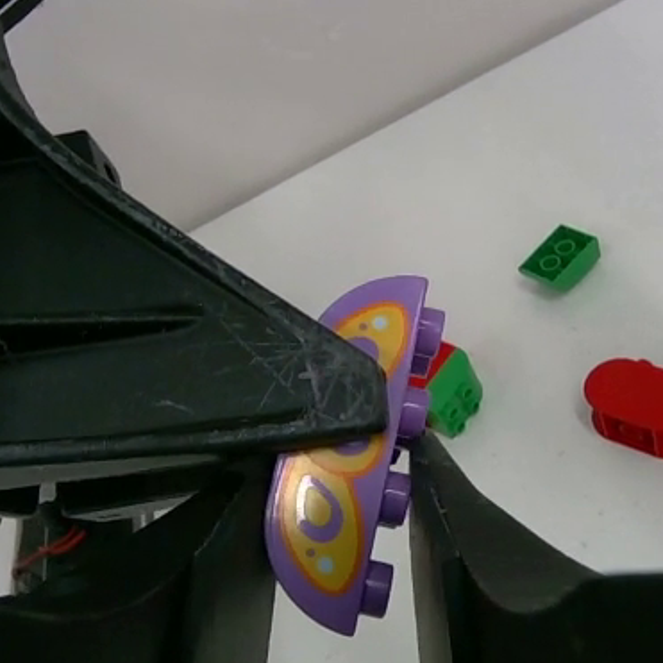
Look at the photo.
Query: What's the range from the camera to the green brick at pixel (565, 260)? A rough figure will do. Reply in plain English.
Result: I'd estimate 48cm.
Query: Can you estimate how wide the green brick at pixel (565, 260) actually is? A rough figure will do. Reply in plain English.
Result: Something like 5cm.
